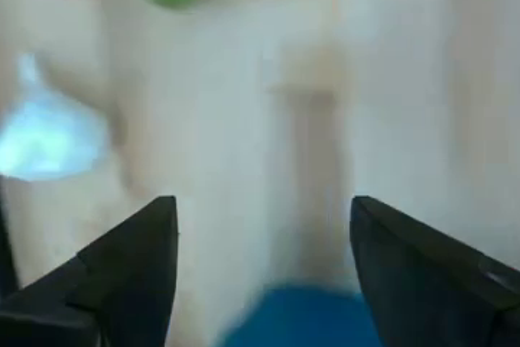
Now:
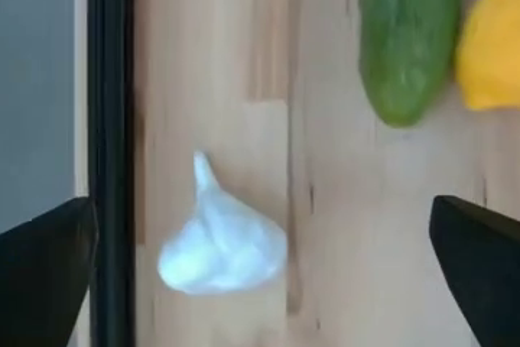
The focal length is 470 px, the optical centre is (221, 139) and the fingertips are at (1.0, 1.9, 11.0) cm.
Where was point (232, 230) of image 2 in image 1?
[43, 119]
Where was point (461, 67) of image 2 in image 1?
out of view
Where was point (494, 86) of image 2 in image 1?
out of view
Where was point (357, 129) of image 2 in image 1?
[153, 15]
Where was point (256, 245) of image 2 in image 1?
[66, 128]
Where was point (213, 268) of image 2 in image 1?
[31, 153]
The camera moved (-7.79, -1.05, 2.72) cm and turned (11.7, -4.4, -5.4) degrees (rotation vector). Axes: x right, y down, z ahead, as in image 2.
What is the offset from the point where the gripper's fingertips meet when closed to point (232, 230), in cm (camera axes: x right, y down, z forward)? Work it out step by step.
Same point in image 1: (43, 119)
Lens distortion: small
Corrected for the turn = (43, 119) rotated by (-11.7, 4.4, 5.4) degrees = (80, 200)
Disparity in x = 80 - 232 = -152 px
Pixels from centre = 80 - 221 = -141 px
Depth = (focal length * move right - pixels from centre * move ahead) / disparity = (470 * (-7.79) - (-141) * 2.72) / (-152) = (-3661.3 - (-383.52)) / (-152) = -3277.78 / (-152) = 21.6 cm
Right of the camera = (x - centre x) * depth / focal length = (232 - 221) * 21.6 / 470 = 0.5 cm
Down from the camera = (y - centre y) * depth / focal length = (230 - 139) * 21.6 / 470 = 4.2 cm
Offset = (right, down, depth) - fingertips = (0.5, 4.2, 21.6) - (1.0, 1.9, 11.0) = (-0.5, 2.3, 10.6) cm
Would the fingertips close on that exact spot? no
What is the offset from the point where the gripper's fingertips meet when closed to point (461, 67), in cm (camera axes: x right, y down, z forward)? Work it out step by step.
Same point in image 1: out of view, so can't triangulate
Depth ≈ 18.7 cm
Right of the camera = (x - centre x) * depth / focal length = (461 - 221) * 18.7 / 470 = 9.5 cm
Down from the camera = (y - centre y) * depth / focal length = (67 - 139) * 18.7 / 470 = -2.9 cm
Offset = (right, down, depth) - fingertips = (9.5, -2.9, 18.7) - (1.0, 1.9, 11.0) = (8.5, -4.8, 7.7) cm
Would the fingertips close on that exact spot? no
